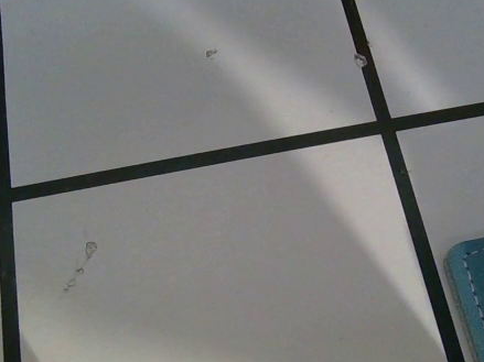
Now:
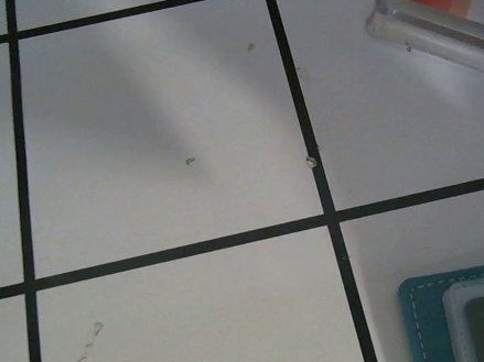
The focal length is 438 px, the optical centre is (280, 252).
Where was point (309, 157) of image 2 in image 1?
[357, 55]
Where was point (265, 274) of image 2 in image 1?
[304, 189]
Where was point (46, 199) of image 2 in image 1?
[27, 91]
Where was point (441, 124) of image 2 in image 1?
out of view
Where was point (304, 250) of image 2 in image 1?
[353, 162]
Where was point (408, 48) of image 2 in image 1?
out of view
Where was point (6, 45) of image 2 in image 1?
out of view
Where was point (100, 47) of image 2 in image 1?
out of view
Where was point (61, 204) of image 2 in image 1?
[45, 97]
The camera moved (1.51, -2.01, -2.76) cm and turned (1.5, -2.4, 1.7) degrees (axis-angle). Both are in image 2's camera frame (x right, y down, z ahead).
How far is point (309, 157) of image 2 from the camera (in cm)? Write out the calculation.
Same point in image 1: (357, 55)
Lens distortion: small
With the camera's turn undone = (357, 55) rotated by (-1.5, 2.4, -1.7) degrees = (369, 65)
Disparity in y = 65 − 157 = -92 px
Pixels from centre = 65 − 252 = -187 px
Depth = (focal length × move down − pixels from centre × move ahead) ÷ disparity = (438 × (-2.01) − (-187) × (-2.76)) ÷ (-92) = (-880.38 − 516.12) ÷ (-92) = -1396.5 ÷ (-92) = 15.2 cm
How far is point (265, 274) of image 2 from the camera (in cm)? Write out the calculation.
Same point in image 1: (304, 189)
Lens distortion: small
With the camera's turn undone = (304, 189) rotated by (-1.5, 2.4, -1.7) degrees = (321, 200)
Disparity in y = 200 − 274 = -74 px
Pixels from centre = 200 − 252 = -52 px
Depth = (focal length × move down − pixels from centre × move ahead) ÷ disparity = (438 × (-2.01) − (-52) × (-2.76)) ÷ (-74) = (-880.38 − 143.52) ÷ (-74) = -1023.9 ÷ (-74) = 13.8 cm
